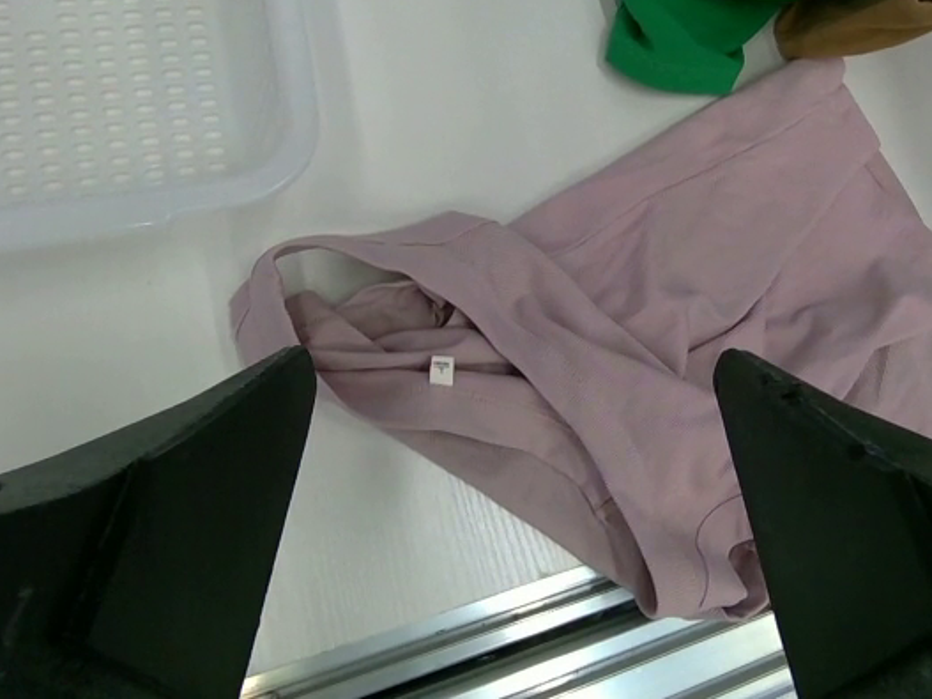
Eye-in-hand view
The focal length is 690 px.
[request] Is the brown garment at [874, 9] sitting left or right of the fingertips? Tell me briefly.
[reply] I'd say right.
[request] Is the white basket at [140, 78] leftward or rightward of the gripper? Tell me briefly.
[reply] left
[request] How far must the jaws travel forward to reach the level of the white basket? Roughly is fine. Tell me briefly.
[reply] Estimated 24 cm.
